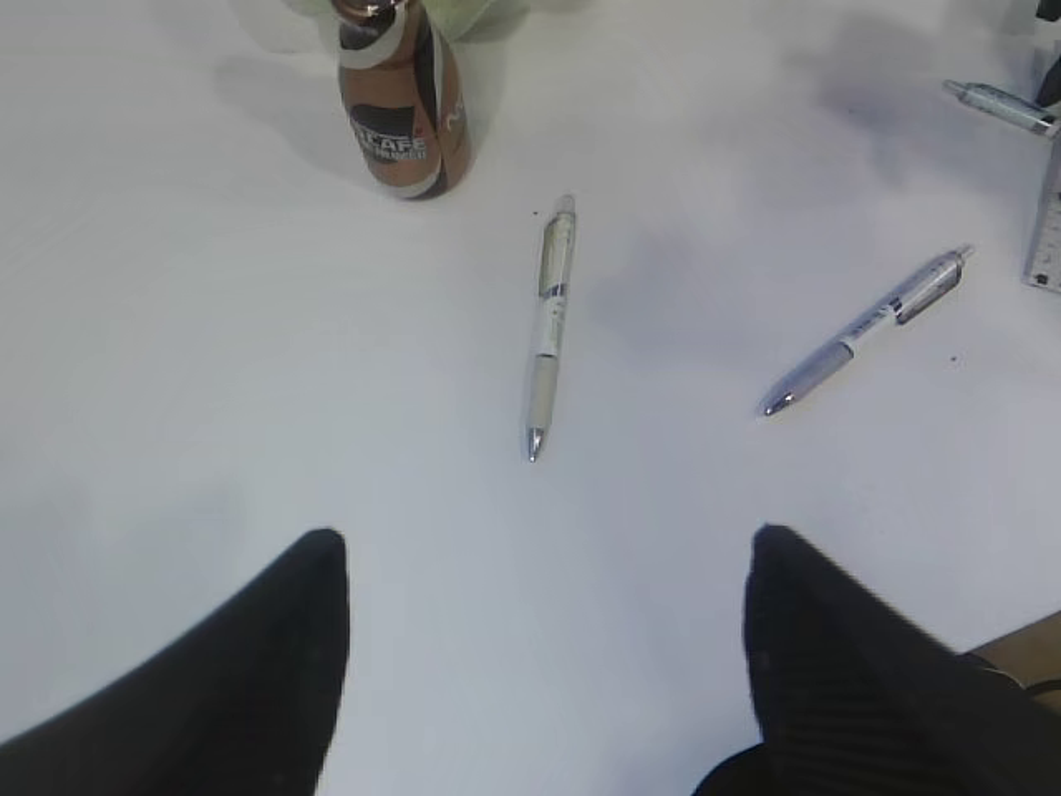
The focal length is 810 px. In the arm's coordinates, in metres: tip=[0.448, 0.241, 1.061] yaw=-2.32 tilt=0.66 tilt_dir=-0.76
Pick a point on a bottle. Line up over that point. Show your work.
Bottle: at (400, 82)
Where the gripper would land: (531, 605)
Gap right in the image ≈ -0.060 m
Gap up in the image ≈ 0.219 m
Image right, in the arm's axes = (cos(yaw), sin(yaw)) = (cos(-2.32), sin(-2.32)) = (-0.681, -0.732)
Image up, in the arm's axes = (-sin(yaw), cos(yaw)) = (0.732, -0.681)
Move = gap right × image right + gap up × image up = -0.060 × (-0.681, -0.732) + 0.219 × (0.732, -0.681) = (0.201, -0.105) m
Goal = tip + move = (0.448, 0.241) + (0.201, -0.105) = (0.649, 0.136) m
Length of the move = √(0.201² + (-0.105)²) = 0.227 m
Lined up already (within 0.02 m)? 0.227 ≥ 0.02, so no
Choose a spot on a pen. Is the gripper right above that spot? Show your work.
Pen: at (934, 281)
Where the gripper would land: (531, 605)
Gap right in the image ≈ 0.208 m
Gap up in the image ≈ 0.164 m
Image right, in the arm's axes = (cos(yaw), sin(yaw)) = (cos(-2.32), sin(-2.32)) = (-0.681, -0.732)
Image up, in the arm's axes = (-sin(yaw), cos(yaw)) = (0.732, -0.681)
Move = gap right × image right + gap up × image up = 0.208 × (-0.681, -0.732) + 0.164 × (0.732, -0.681) = (-0.022, -0.264) m
Goal = tip + move = (0.448, 0.241) + (-0.022, -0.264) = (0.426, -0.023) m
Length of the move = √((-0.022)² + (-0.264)²) = 0.265 m
Lined up (within 0.02 m)? 0.265 ≥ 0.02, so no
